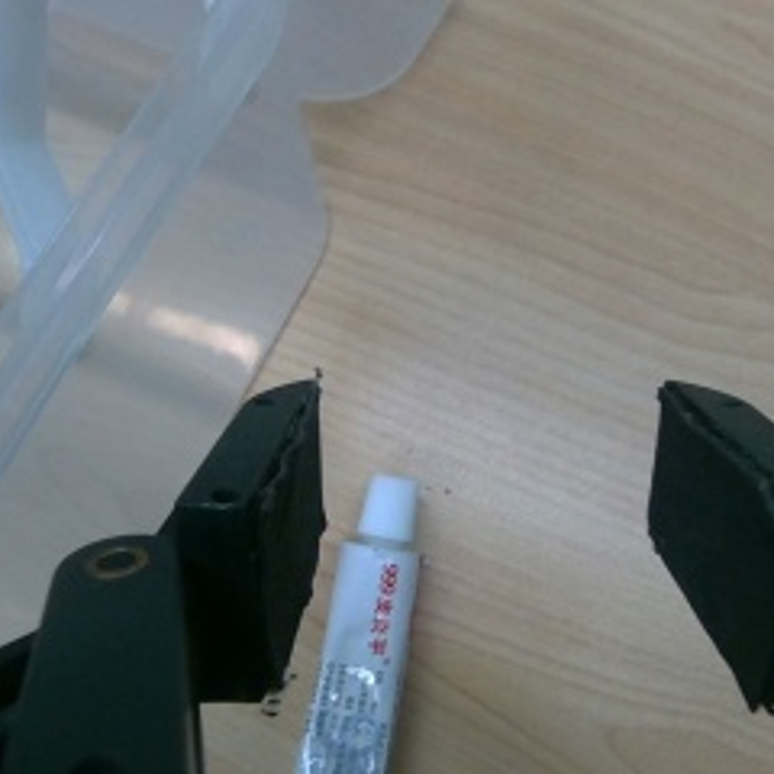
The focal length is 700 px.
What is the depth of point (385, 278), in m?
0.217
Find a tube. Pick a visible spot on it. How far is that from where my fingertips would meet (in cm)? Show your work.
Where the fingertips would meet: pixel (483, 427), depth ~ 11.2 cm
Tube: pixel (366, 646), depth ~ 17.1 cm
Forward = object depth - fingertip depth = 17.1 - 11.2 = 5.9 cm
Right of the fingertips ~ -2.4 cm
Down from the fingertips ~ 5.7 cm
Distance = sqrt(forward**2 + right**2 + down**2) = sqrt(5.9**2 + (-2.4)**2 + 5.7**2) = 8.5 cm
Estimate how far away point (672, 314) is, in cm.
21.1
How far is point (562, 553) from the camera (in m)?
0.191
